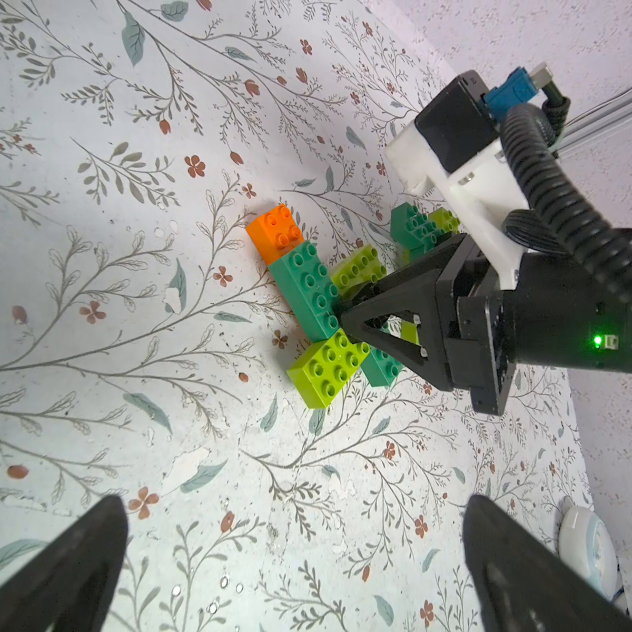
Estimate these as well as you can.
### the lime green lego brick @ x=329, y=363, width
~3.4 cm

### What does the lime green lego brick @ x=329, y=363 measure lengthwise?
~5.0 cm

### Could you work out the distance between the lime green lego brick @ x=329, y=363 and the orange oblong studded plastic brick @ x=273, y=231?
~9.4 cm

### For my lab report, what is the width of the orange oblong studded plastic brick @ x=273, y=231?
~3.2 cm

